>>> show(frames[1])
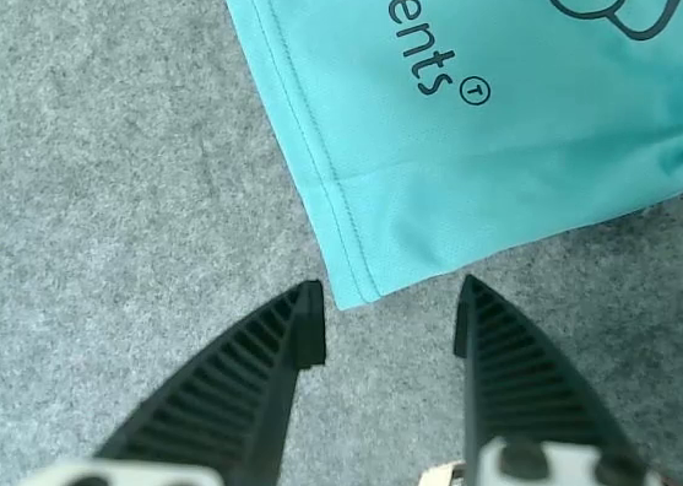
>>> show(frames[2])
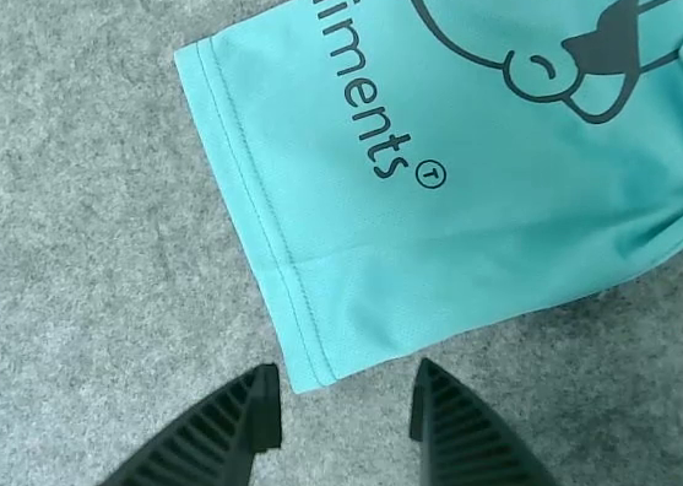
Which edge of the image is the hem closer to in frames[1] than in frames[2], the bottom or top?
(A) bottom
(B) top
(B)
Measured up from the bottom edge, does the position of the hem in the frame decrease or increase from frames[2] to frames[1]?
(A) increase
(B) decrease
(A)
